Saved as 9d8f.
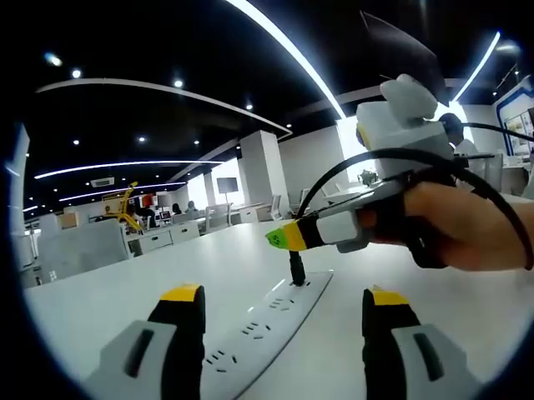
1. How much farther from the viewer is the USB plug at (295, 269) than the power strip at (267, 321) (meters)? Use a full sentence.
The USB plug at (295, 269) is more remote from the camera than the power strip at (267, 321) by 0.06 m.
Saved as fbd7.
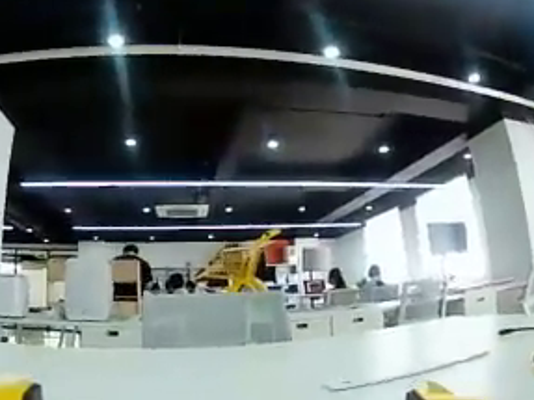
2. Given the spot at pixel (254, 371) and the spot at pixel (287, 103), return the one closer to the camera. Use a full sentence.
Looking at the spot at pixel (254, 371) and the spot at pixel (287, 103), what sits nearer the lens is the spot at pixel (254, 371).
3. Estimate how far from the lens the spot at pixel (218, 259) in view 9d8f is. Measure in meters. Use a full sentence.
The camera sees the spot at pixel (218, 259) in view 9d8f at a depth of 0.36 m.
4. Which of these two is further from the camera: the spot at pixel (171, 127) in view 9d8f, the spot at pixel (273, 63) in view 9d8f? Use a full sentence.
Ranking the spot at pixel (171, 127) in view 9d8f and the spot at pixel (273, 63) in view 9d8f by depth, the farther comes out as the spot at pixel (171, 127) in view 9d8f.
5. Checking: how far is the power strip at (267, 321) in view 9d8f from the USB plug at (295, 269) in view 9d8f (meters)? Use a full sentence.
distance from the power strip at (267, 321) in view 9d8f to the USB plug at (295, 269) in view 9d8f is roughly 0.07 m
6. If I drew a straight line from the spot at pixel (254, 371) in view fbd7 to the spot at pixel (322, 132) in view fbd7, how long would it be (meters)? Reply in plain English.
Straight-line distance, the spot at pixel (254, 371) in view fbd7 to the spot at pixel (322, 132) in view fbd7: 4.39 m.
